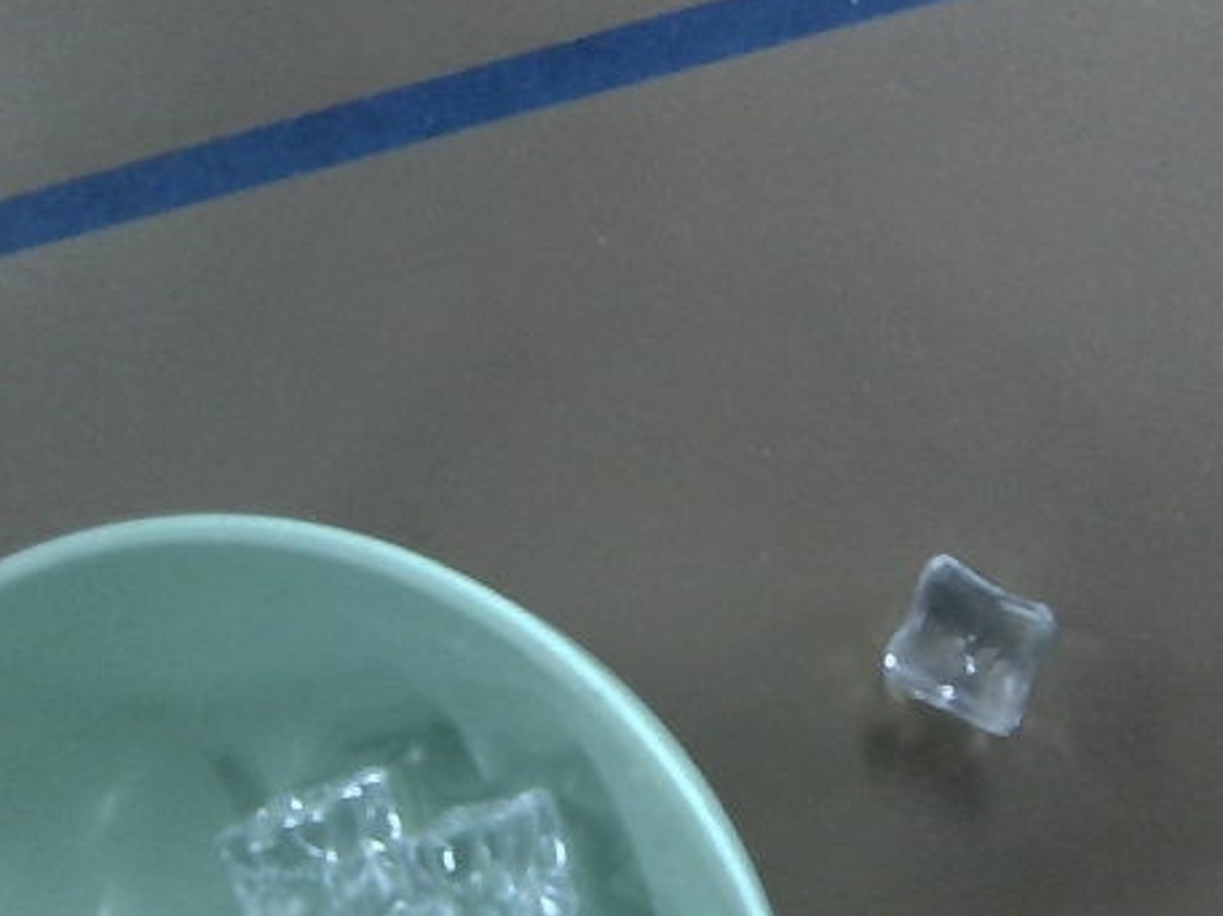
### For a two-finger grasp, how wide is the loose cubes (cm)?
2.0

